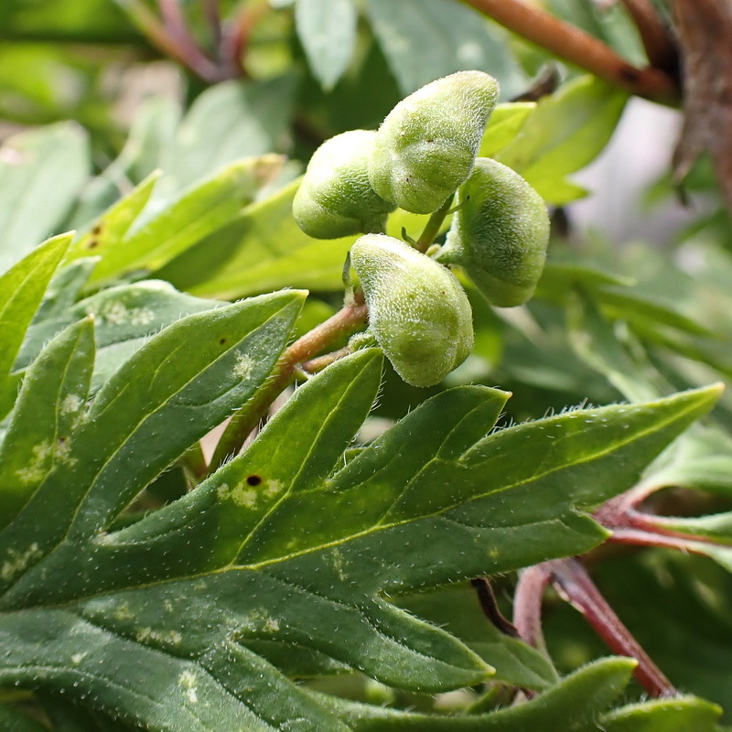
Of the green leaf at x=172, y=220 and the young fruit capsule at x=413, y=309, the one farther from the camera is the green leaf.
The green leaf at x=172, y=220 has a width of 0.6 centimeters.
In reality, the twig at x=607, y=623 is 0.2 centimeters wide.
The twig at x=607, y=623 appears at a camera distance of 8.1 centimeters.
